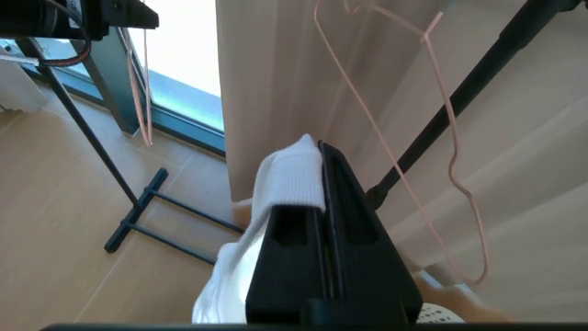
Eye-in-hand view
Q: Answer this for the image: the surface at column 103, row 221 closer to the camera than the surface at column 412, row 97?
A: No
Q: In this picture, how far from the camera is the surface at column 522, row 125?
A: Looks like 53.6 cm.
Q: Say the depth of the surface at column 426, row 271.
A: That's 121.4 cm.
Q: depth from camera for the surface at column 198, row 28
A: Roughly 101.3 cm.
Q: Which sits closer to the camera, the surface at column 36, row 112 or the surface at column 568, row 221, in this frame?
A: The surface at column 568, row 221 is nearer.
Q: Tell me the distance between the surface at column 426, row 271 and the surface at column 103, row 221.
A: Roughly 137.7 cm in a straight line.
